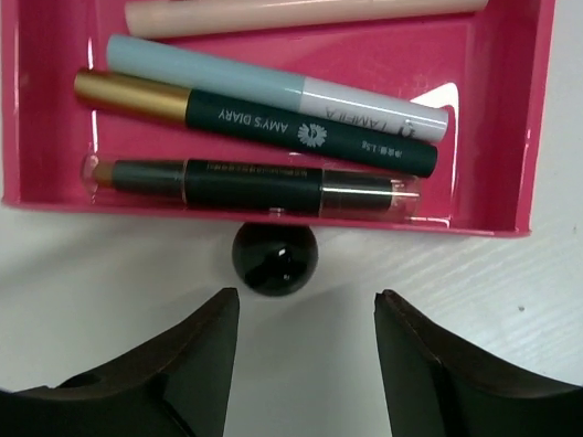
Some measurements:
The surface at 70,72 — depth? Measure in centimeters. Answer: 16.7 cm or so.
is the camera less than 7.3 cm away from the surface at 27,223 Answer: no
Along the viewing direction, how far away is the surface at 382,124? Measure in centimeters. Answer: The depth is 15.9 cm.
